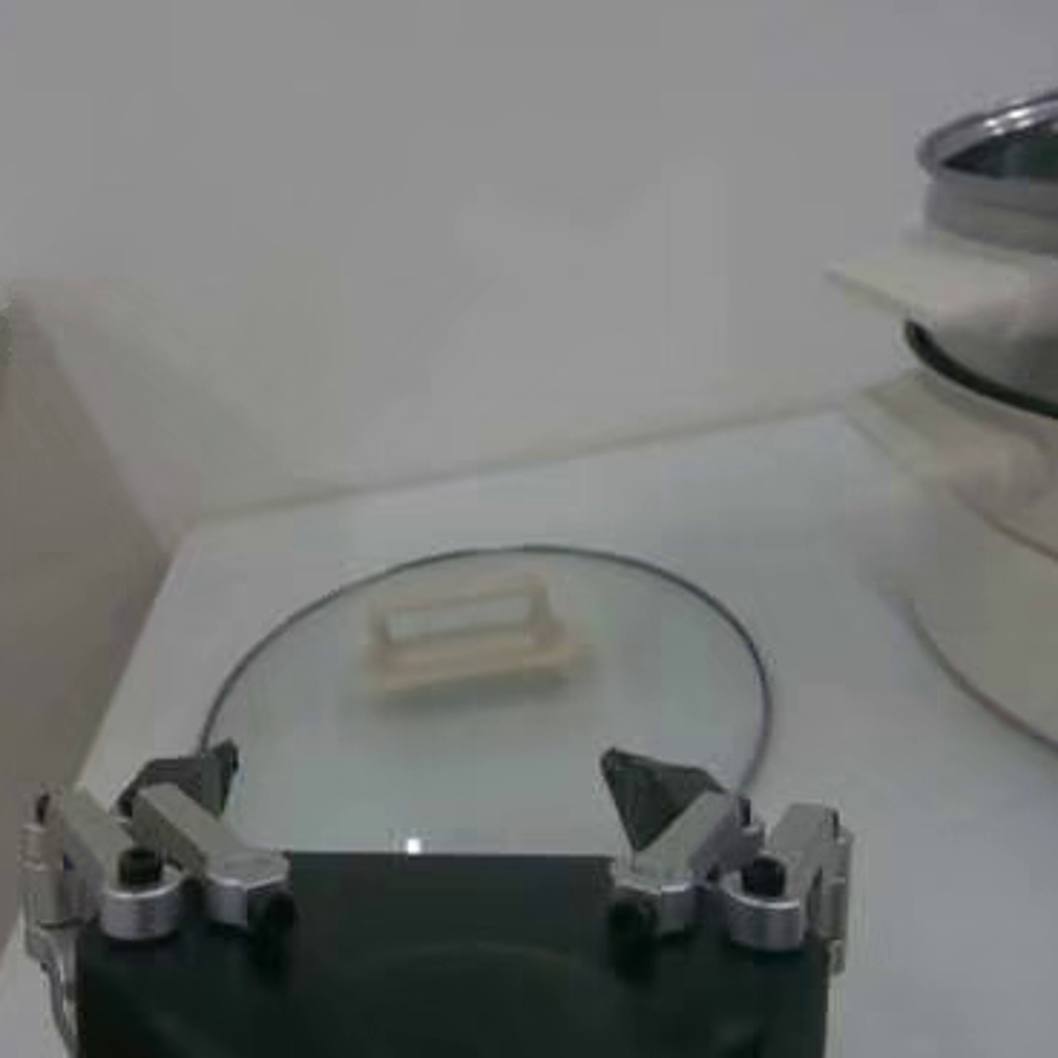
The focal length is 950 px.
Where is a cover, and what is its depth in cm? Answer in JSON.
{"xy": [472, 691], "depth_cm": 48.0}
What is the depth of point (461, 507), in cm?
66.1
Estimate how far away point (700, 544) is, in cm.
56.0
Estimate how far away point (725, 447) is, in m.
0.656
